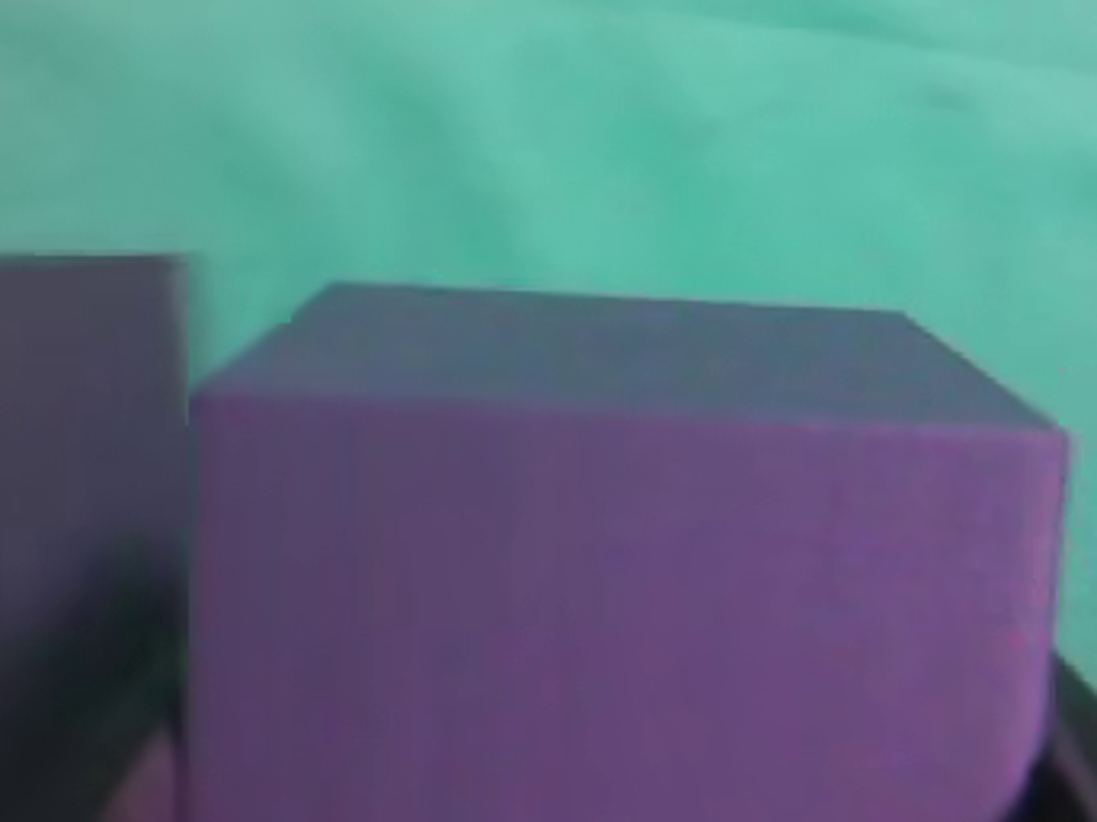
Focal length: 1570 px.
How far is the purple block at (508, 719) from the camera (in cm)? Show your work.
Actual size ≈ 5.2 cm
Edges: (193, 712), (1040, 731)
Size in pixels = sqrt((1040 - 193)^2 + (731 - 712)^2) = 847 px
Distance from the camera = focal length * actual size / size in pixels = 1570 * 5.2 / 847 = 9.6 cm
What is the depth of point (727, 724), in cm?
9.6
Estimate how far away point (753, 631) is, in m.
0.095
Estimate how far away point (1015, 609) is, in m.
0.096
